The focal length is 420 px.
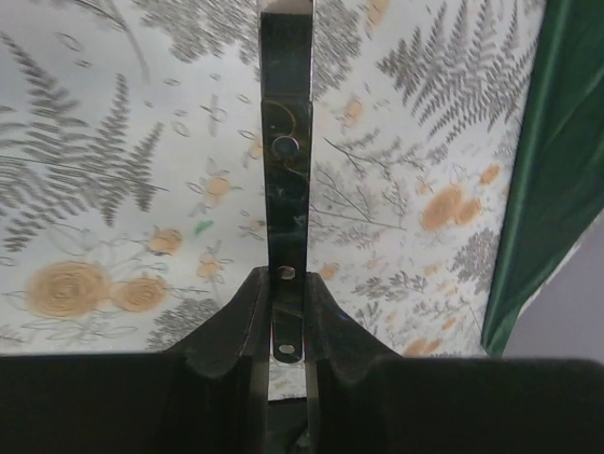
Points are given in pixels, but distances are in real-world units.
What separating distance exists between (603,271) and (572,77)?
1.272ft

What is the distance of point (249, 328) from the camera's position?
0.299 ft

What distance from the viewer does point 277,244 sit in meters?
0.122

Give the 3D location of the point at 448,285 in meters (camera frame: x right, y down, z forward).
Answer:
(0.158, 0.063, 0.460)

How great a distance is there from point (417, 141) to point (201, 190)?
0.159m

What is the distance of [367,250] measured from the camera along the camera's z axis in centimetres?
34.7

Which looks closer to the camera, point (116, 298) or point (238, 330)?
point (238, 330)

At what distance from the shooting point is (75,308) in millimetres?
234

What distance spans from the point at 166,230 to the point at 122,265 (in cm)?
3.2

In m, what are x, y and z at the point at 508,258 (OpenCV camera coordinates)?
(0.231, 0.035, 0.475)

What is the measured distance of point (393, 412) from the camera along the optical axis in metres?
0.035

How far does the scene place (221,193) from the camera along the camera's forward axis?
24.1 cm

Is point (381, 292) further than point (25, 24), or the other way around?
point (381, 292)

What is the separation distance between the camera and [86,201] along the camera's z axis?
20.2 centimetres

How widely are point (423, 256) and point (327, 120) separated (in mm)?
199

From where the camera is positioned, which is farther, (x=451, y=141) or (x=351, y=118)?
(x=451, y=141)

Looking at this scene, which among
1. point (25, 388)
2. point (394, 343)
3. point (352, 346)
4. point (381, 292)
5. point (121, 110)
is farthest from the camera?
point (394, 343)

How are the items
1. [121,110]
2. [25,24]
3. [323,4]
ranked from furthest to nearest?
1. [323,4]
2. [121,110]
3. [25,24]

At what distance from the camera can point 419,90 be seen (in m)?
0.275

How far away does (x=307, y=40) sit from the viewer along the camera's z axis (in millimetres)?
88

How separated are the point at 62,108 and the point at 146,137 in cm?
3.8

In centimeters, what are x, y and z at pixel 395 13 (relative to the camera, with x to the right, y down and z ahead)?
(5.2, -11.7, 23.3)

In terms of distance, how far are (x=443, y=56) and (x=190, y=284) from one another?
0.709 feet
